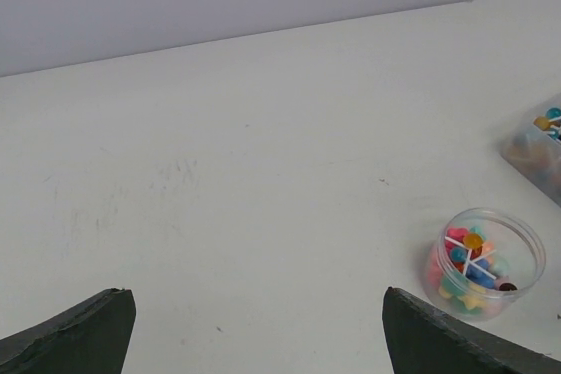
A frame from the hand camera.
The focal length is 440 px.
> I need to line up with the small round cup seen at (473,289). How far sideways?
Right by 6.8 inches
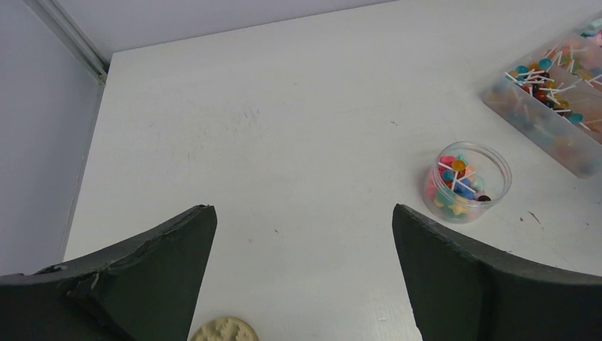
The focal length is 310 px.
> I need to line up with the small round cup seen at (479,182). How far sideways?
Right by 8.4 inches
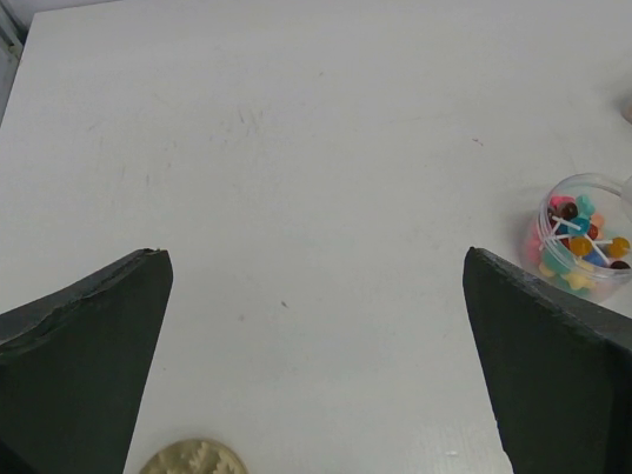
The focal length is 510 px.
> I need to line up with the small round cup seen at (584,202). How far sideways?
Right by 8.1 inches
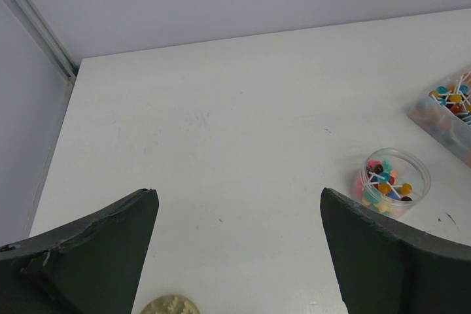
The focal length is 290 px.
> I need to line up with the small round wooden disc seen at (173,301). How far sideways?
Left by 3.2 inches
